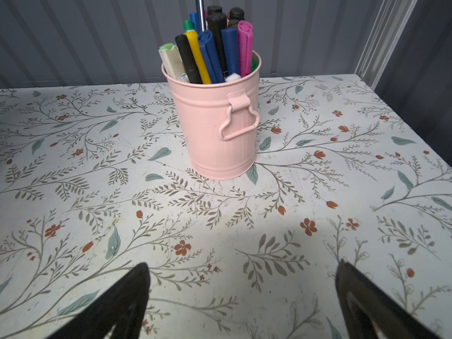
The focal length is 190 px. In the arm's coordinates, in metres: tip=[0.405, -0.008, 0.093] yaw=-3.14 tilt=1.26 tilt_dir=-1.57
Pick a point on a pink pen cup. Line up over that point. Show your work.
Pink pen cup: at (219, 118)
Spot straight below the gripper: (246, 312)
Gap right in the image ≈ -0.027 m
Gap up in the image ≈ 0.115 m
Image right, in the arm's axes = (cos(yaw), sin(yaw)) = (cos(-3.14), sin(-3.14)) = (-1.000, -0.002)
Image up, in the arm's axes = (-sin(yaw), cos(yaw)) = (0.002, -1.000)
Move = gap right × image right + gap up × image up = -0.027 × (-1.000, -0.002) + 0.115 × (0.002, -1.000) = (0.027, -0.115) m
New position = tip + move = (0.405, -0.008) + (0.027, -0.115) = (0.432, -0.123) m
Length of the move = √(0.027² + (-0.115)²) = 0.118 m
Lined up before the move (within 0.02 m)? 0.118 ≥ 0.02, so no
